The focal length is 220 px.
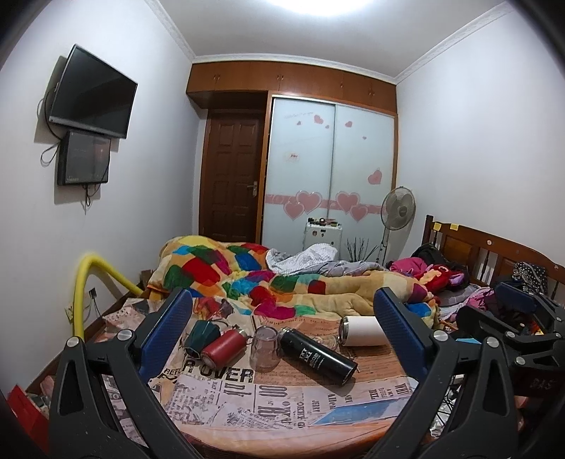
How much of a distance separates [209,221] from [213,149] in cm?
103.2

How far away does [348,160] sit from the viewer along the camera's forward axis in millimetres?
2305

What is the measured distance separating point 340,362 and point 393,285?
0.592m

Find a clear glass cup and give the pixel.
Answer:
(265, 348)

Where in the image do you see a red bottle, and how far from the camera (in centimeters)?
[222,345], 43.2 centimeters

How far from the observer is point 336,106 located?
2.179 meters

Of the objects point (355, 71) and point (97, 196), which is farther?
point (355, 71)

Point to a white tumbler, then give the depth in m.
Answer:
(362, 330), 0.484 m

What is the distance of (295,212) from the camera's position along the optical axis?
2414mm

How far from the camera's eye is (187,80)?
2.011 meters

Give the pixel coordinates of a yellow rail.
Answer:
(83, 279)

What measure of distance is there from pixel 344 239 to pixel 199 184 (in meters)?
2.105

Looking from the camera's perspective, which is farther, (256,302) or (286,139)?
(286,139)

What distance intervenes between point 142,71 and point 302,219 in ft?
7.289

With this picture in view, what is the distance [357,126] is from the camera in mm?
2226

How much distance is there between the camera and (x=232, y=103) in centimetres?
249.7

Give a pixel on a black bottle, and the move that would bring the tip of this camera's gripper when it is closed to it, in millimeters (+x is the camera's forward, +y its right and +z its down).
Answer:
[316,355], offset (287, 75, 248)

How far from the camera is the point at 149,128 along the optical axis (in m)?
1.527

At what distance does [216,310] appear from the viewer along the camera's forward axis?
0.697 metres

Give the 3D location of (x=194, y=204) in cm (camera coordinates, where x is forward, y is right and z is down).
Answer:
(296.1, -128.3, -33.5)

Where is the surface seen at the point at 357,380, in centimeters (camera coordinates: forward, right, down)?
(39.2, 17.4, 35.5)

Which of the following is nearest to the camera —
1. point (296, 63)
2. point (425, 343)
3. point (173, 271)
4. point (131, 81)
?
point (425, 343)

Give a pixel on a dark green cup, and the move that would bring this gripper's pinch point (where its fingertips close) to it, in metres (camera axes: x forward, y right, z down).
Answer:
[201, 334], offset (0.317, -0.193, 0.219)
